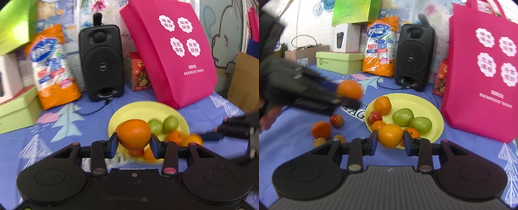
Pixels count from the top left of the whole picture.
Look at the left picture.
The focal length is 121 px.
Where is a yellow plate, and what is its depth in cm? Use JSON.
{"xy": [141, 108], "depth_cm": 33.4}
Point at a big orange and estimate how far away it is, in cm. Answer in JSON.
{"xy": [134, 134], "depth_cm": 12.9}
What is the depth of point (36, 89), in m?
0.296
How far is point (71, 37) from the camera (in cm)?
33.7
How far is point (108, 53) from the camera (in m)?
0.310
